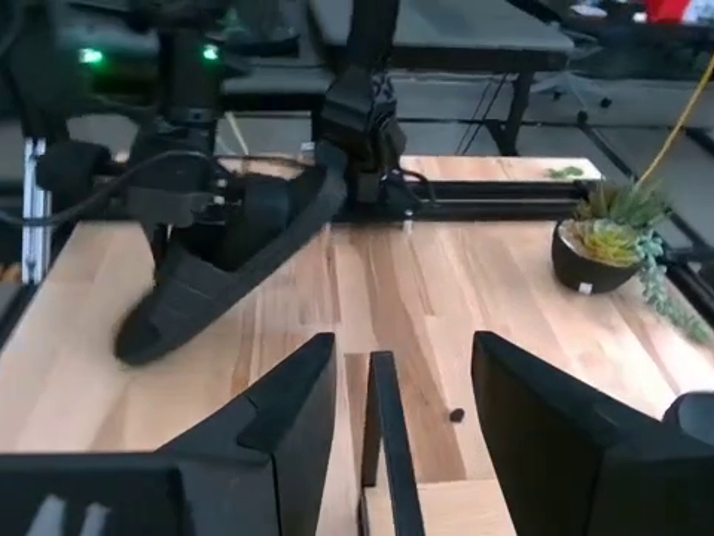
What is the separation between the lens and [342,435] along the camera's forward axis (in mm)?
399

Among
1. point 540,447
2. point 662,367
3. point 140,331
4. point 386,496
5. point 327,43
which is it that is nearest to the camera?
point 540,447

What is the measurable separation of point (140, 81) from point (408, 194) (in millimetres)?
391

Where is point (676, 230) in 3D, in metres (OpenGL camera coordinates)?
(1.581, 0.188, -2.334)

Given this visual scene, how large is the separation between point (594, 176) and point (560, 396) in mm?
808

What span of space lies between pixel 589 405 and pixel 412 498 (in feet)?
0.438

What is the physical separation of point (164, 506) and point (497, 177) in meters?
0.765

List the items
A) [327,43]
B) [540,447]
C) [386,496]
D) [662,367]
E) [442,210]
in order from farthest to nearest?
[327,43], [442,210], [662,367], [386,496], [540,447]

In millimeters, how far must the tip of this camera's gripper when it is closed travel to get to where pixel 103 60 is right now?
263

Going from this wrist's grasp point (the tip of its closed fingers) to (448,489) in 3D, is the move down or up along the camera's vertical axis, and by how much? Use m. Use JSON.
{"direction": "down", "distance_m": 0.130}

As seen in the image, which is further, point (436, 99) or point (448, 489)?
point (436, 99)

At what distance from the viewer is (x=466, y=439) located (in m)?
0.402

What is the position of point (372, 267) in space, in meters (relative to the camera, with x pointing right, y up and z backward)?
(0.019, 0.001, -0.568)

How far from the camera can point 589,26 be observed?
2.078 metres

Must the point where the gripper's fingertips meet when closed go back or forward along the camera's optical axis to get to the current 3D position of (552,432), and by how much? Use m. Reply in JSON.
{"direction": "back", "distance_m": 0.040}

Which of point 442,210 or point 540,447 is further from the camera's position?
point 442,210

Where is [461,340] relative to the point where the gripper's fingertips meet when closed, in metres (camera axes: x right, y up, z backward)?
(0.095, -0.055, -0.380)

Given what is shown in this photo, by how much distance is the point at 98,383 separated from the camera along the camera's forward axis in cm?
42.3

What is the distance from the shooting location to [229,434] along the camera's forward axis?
2.42 inches

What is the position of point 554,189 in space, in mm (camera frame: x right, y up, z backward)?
(291, 115, -702)

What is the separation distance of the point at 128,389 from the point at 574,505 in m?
0.429

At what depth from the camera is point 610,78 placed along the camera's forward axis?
12.309 feet

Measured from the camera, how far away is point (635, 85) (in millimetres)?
3828

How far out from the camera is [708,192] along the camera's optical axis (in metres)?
2.655

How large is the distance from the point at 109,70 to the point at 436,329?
362 mm

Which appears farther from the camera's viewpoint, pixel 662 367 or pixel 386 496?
pixel 662 367

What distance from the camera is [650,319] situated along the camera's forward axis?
1.728 feet
